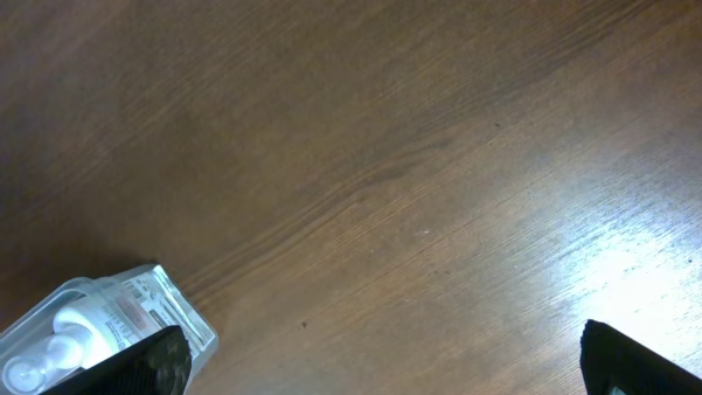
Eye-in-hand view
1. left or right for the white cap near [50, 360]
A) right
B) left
B)
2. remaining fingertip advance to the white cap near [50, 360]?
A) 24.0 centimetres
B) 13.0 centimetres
B)
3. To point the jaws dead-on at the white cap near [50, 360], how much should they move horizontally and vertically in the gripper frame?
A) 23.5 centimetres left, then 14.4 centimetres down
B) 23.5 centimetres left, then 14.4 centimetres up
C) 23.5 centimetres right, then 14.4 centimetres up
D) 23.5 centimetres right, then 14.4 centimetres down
A)
